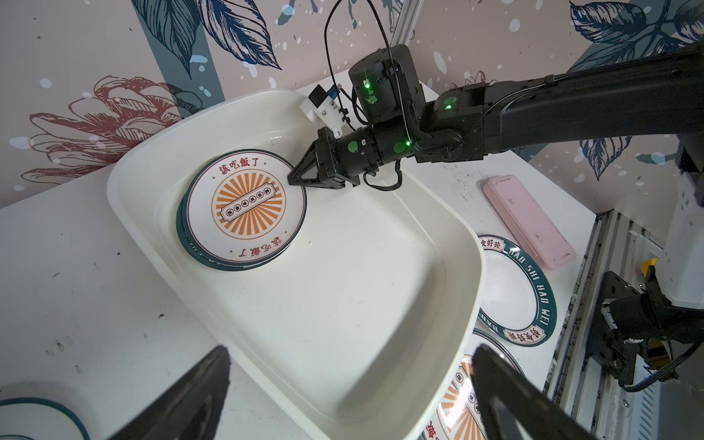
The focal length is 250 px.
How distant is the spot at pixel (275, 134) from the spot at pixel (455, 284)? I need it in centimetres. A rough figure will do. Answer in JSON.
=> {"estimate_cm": 41}
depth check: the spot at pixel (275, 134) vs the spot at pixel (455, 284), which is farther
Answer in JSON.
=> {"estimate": "spot at pixel (275, 134)"}
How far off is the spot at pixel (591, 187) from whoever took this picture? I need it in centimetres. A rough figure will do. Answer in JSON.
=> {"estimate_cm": 63}
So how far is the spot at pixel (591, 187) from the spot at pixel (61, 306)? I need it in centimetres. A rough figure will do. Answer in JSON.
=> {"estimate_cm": 104}
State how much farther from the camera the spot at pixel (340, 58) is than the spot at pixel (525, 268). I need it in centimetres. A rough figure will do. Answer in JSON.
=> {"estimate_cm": 19}
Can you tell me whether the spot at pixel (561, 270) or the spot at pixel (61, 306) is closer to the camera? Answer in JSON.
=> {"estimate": "spot at pixel (61, 306)"}
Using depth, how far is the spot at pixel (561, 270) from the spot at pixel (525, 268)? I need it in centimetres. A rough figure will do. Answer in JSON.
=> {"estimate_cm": 10}
